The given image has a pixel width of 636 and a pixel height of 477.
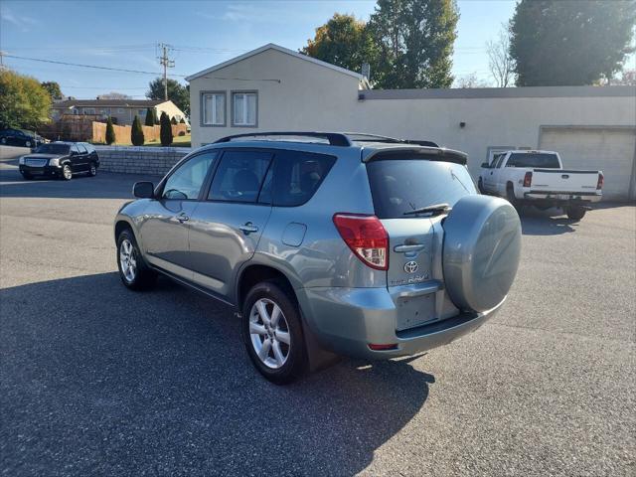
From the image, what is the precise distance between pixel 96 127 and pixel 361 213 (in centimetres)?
4728

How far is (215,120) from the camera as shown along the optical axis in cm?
2253

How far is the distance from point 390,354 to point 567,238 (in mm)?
8892

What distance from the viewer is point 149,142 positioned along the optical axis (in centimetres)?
4456

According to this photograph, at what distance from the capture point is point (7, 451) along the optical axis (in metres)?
2.59

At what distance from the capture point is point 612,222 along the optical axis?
12.7m

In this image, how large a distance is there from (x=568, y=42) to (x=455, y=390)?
1322 inches

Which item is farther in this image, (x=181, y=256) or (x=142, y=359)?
(x=181, y=256)

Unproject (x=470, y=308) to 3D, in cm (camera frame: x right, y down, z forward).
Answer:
(105, 48, 310)

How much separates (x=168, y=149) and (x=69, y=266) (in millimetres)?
19237

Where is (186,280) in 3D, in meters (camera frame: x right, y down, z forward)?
(-1.31, 0.42, 4.46)

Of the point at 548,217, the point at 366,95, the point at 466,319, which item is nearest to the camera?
the point at 466,319

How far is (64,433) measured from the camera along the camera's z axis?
9.02 ft

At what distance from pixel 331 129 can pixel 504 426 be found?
62.8ft

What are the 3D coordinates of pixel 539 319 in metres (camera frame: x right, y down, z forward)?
(2.44, 0.89, 4.95)

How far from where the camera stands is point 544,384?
3508 mm

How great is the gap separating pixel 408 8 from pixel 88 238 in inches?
1515

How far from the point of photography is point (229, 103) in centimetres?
2208

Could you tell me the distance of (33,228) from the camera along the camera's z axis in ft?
31.6

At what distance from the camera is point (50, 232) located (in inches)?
362

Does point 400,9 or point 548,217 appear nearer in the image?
point 548,217

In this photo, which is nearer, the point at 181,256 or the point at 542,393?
the point at 542,393

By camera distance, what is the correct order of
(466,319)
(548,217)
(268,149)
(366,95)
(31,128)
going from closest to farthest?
(466,319) → (268,149) → (548,217) → (366,95) → (31,128)
